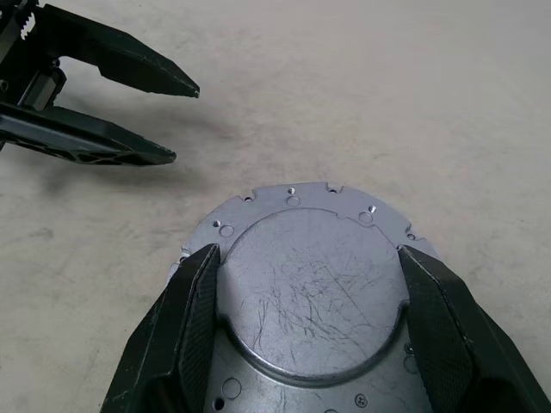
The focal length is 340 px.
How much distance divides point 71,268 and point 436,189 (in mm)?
148

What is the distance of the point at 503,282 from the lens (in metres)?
0.121

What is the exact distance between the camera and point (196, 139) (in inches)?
6.51

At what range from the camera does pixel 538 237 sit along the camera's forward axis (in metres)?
0.131

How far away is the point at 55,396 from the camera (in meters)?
0.099

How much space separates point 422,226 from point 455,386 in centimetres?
7.9

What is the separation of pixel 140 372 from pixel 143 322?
0.042 feet

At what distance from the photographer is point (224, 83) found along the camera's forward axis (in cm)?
19.3

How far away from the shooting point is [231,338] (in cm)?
9.1

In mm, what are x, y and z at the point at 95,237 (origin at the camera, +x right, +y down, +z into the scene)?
(-68, 12, 132)

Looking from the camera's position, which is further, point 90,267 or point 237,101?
point 237,101

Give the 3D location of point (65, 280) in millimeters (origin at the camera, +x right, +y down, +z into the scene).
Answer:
(-74, 27, 121)

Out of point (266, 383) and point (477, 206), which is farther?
point (477, 206)

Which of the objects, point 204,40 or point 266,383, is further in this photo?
point 204,40

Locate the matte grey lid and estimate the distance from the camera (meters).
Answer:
[313, 292], 0.097 meters

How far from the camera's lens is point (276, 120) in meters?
0.172

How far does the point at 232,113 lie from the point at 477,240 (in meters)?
0.126

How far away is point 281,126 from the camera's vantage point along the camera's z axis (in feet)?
0.557
